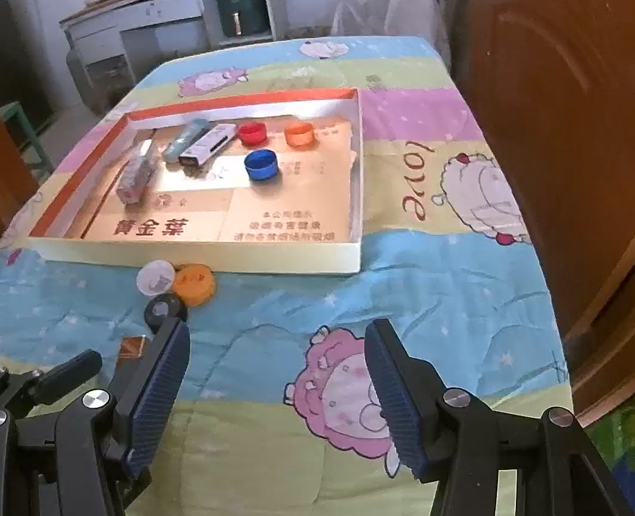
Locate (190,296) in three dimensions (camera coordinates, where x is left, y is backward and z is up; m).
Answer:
(0.086, -0.243, -0.027)

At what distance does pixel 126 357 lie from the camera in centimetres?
20.4

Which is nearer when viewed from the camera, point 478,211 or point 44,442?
point 44,442

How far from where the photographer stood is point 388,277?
24.9 centimetres

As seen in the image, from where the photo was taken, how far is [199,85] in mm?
515

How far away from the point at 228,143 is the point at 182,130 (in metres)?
0.084

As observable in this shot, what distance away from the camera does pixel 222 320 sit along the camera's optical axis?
237 millimetres

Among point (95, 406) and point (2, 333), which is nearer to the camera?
point (95, 406)

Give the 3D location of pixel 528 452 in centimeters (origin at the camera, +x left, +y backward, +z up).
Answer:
(-4.9, -6.7, -4.5)

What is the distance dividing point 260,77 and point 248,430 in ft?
1.584

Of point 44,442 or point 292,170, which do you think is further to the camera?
point 292,170

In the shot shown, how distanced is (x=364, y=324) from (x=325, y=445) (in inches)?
3.12

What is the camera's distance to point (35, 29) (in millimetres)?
1751

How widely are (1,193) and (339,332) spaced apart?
42.1cm

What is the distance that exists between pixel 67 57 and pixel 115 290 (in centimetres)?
252.7

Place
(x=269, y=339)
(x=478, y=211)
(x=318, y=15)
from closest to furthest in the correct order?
(x=269, y=339), (x=478, y=211), (x=318, y=15)

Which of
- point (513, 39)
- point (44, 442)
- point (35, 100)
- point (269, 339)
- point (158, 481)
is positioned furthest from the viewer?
point (35, 100)

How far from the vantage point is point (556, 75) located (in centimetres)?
50.8

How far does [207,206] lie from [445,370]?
0.755 feet

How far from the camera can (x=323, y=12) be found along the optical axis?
5.721 ft

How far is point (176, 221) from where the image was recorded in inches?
11.97

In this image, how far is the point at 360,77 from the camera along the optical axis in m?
0.466

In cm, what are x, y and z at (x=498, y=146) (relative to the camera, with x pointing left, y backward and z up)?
(-48.6, -86.4, 28.1)
